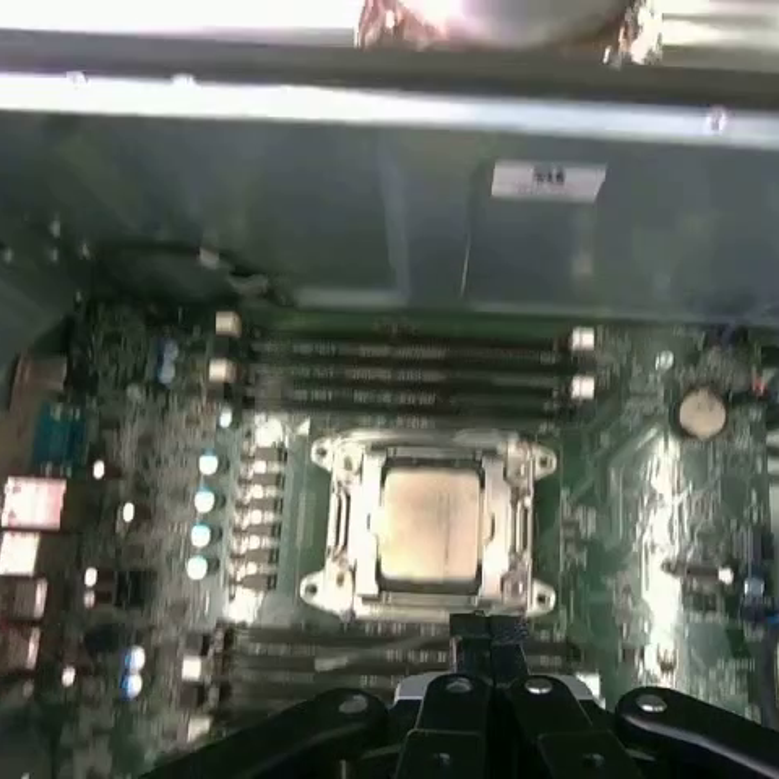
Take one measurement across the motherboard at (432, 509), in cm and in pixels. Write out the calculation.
True span ≈ 29.3 cm
Opposite edges: (80, 542), (767, 479)
Apparent span = √((767 - 80)² + (542 - 479)²) = 690 px
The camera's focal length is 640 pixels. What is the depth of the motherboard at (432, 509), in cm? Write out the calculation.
Distance = focal length × true span / apparent span = 640 × 29.3 / 690 = 27.2 cm
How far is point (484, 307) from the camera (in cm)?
28.2
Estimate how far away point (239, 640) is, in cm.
25.7
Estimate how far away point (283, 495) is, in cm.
27.1
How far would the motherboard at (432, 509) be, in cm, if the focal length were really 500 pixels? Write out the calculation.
Distance = focal length × true span / apparent span = 500 × 29.3 / 690 = 21.2 cm
